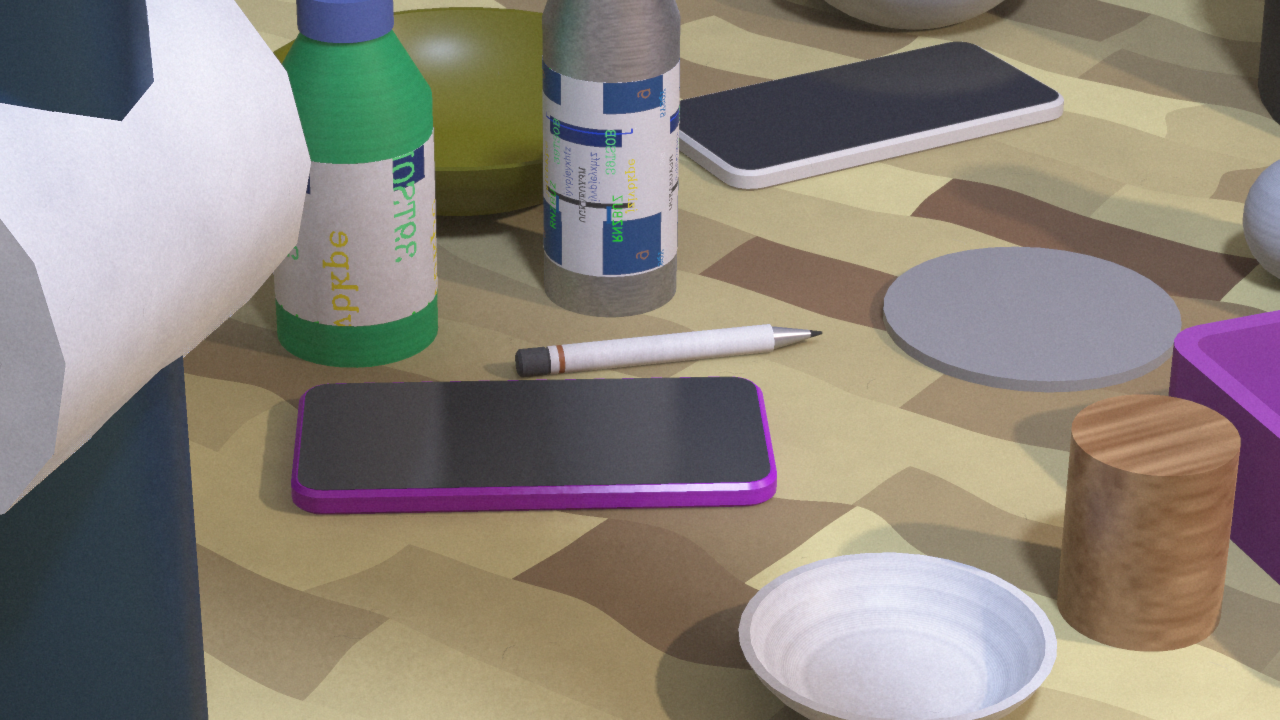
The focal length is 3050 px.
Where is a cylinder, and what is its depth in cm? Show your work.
Location: (1147, 522)
Edge pixels: (1132, 650), (1160, 395)
Apparent size = sqrt((1160 - 1132)^2 + (650 - 395)^2) = 257 px
Actual size ≈ 7.1 cm
Depth = focal length * actual size / apparent size = 3050 * 7.1 / 257 = 84.3 cm
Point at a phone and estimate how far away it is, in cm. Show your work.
Location: (532, 445)
Edge pixels: (294, 449), (770, 440)
Apparent size = sqrt((770 - 294)^2 + (449 - 440)^2) = 476 px
Actual size ≈ 14.3 cm
Depth = focal length * actual size / apparent size = 3050 * 14.3 / 476 = 91.6 cm
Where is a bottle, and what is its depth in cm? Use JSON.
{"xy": [360, 193], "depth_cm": 94.9}
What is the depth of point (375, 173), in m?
0.947
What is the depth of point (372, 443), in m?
0.917
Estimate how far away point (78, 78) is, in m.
0.575
